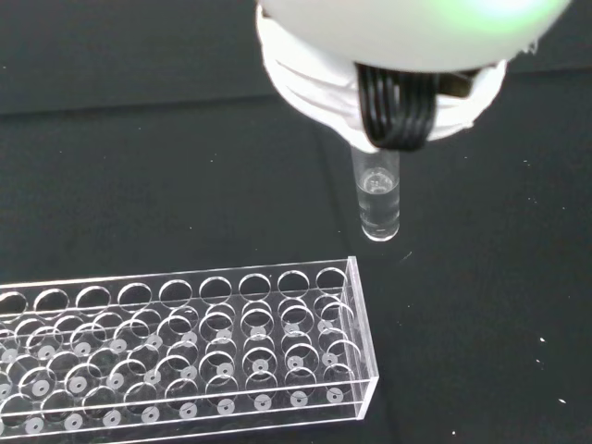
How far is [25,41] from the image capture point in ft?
2.158

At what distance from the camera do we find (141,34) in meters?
0.670

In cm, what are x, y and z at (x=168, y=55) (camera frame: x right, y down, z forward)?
(-15.0, -19.4, 65.6)

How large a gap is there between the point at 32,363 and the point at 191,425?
13.0cm

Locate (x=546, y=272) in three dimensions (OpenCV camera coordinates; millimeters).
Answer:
(222, 44, 510)

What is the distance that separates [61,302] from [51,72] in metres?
0.295

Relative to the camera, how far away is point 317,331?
1.507 feet

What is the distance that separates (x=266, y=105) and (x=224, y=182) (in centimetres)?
11.8

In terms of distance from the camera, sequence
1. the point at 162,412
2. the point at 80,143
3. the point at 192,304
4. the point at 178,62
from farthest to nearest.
the point at 178,62 → the point at 80,143 → the point at 192,304 → the point at 162,412

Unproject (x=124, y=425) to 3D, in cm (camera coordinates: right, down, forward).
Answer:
(-12.5, 14.6, 40.9)

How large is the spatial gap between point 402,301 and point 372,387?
9.4cm

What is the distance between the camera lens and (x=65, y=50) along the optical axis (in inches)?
25.63

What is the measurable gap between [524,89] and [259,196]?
0.342 meters

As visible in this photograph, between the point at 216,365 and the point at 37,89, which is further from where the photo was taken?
the point at 37,89

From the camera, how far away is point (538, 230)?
21.16 inches

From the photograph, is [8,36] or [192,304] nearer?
[192,304]

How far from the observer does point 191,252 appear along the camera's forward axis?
502mm

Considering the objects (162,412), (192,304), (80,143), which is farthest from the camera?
(80,143)

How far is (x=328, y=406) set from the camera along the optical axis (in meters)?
0.425

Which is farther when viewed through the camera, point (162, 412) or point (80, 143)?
point (80, 143)

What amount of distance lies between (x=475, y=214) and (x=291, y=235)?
0.179 m

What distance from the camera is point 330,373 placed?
1.440 ft

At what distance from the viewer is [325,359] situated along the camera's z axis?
446 mm
